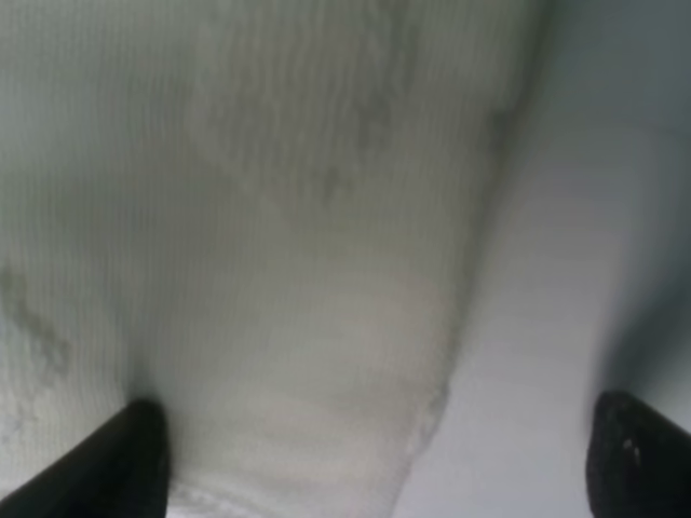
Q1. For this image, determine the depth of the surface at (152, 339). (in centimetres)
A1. Around 10.7 centimetres.

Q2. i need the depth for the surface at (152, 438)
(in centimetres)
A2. Around 10.6 centimetres.

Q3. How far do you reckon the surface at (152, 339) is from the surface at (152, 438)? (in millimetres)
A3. Somewhere around 16 millimetres.

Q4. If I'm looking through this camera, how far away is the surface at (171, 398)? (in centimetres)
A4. Maybe 11.1 centimetres.

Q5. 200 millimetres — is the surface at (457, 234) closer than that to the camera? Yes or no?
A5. Yes

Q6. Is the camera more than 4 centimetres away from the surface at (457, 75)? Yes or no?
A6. Yes

